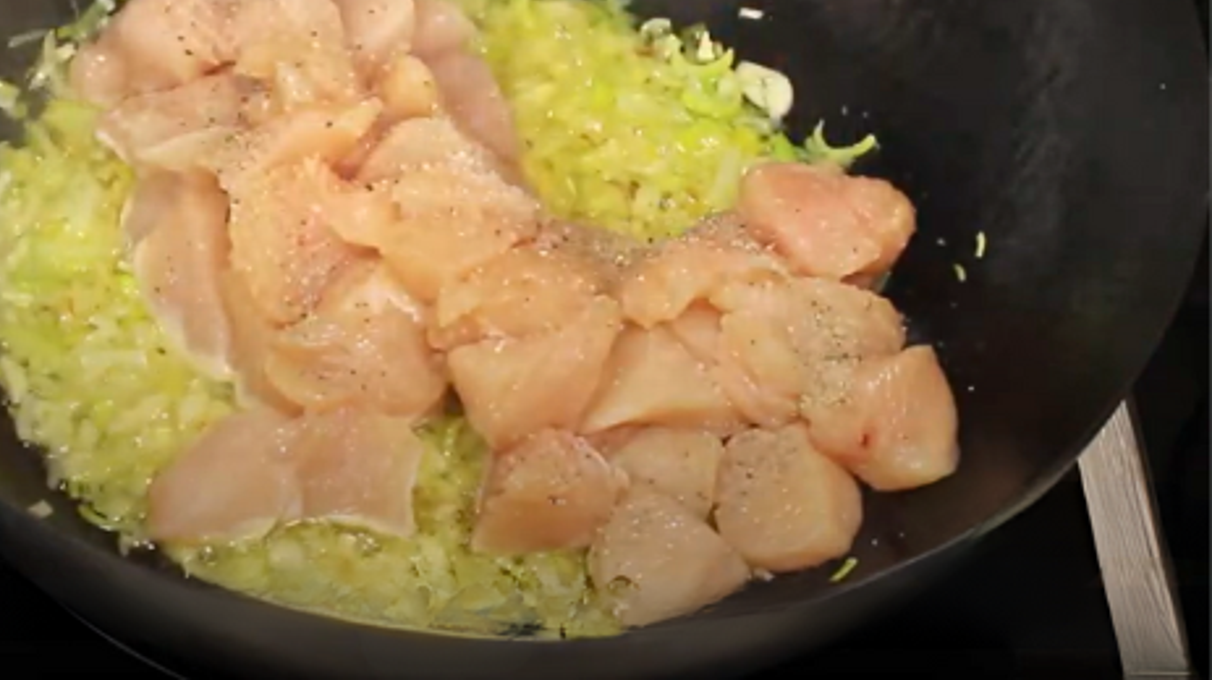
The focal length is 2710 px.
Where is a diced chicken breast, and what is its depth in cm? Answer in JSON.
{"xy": [189, 265], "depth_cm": 60.3}
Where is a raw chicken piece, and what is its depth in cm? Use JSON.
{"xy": [289, 477], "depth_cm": 57.1}
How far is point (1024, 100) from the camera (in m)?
0.630
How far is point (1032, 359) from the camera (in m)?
0.594
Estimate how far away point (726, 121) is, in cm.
65.7
